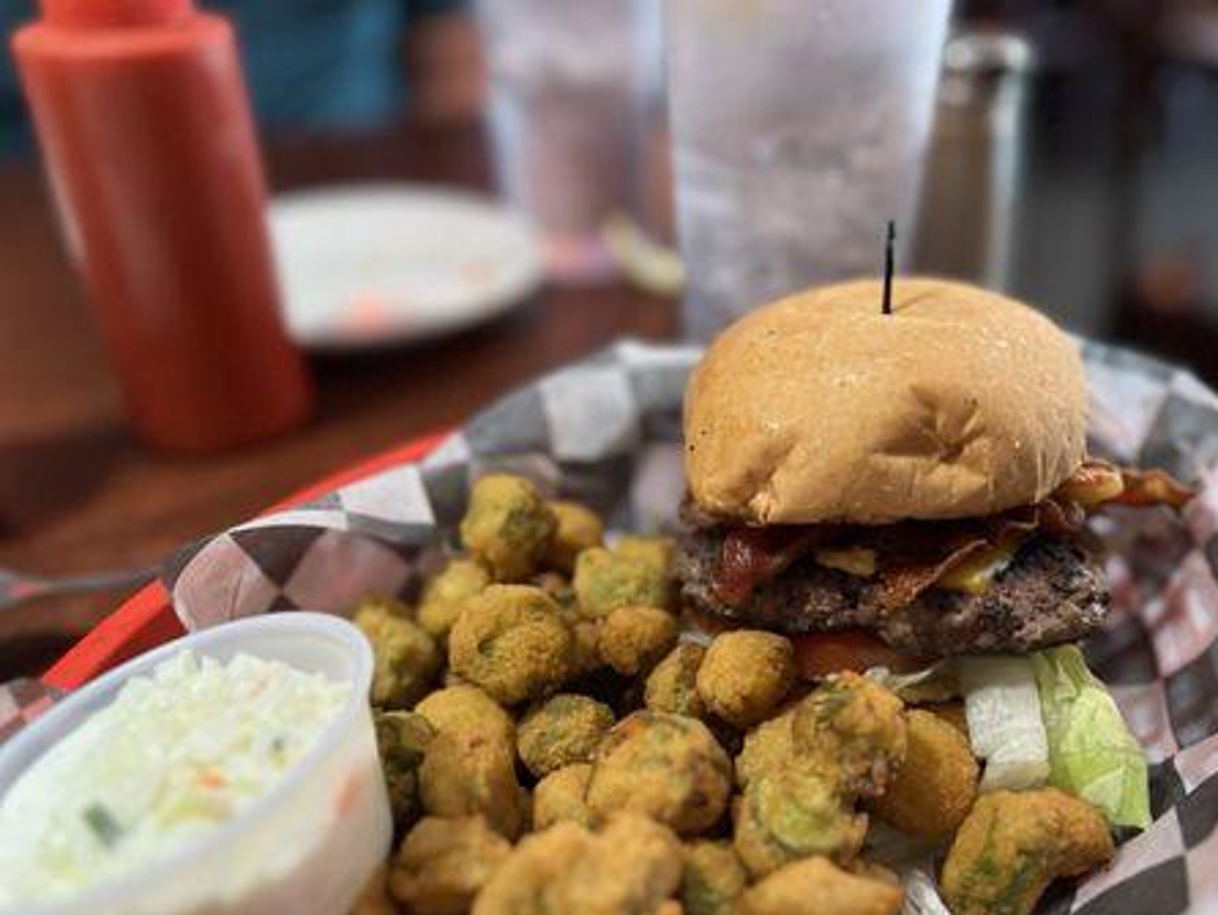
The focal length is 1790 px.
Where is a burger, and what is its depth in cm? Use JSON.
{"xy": [899, 476], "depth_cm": 49.1}
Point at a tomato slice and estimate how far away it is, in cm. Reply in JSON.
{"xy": [850, 654], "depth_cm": 51.5}
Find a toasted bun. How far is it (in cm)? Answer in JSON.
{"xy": [883, 408], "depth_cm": 48.9}
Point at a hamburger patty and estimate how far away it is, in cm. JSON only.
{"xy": [932, 615], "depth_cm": 50.3}
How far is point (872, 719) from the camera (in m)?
0.455
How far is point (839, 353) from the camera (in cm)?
50.2
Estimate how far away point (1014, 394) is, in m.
0.497
